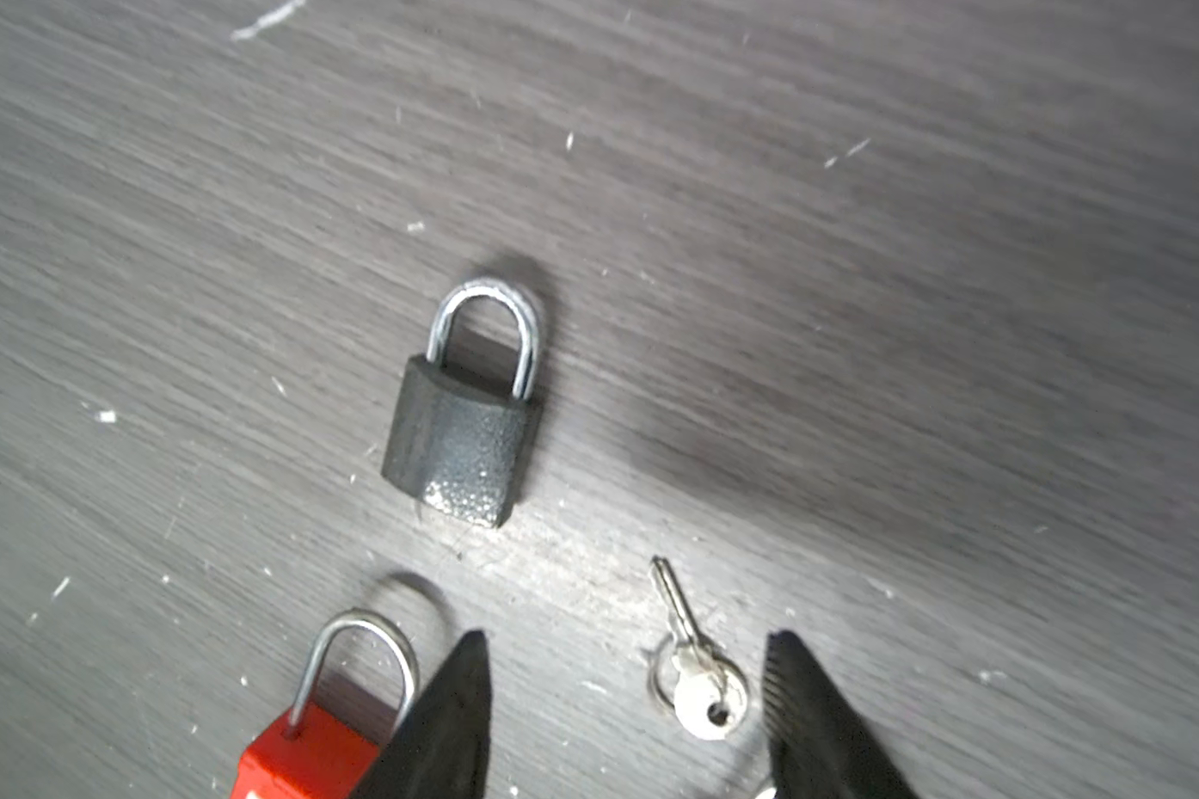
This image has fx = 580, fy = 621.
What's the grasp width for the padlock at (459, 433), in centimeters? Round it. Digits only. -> 3
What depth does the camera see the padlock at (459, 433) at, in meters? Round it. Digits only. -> 0.13
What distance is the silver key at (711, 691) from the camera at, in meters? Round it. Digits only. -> 0.13
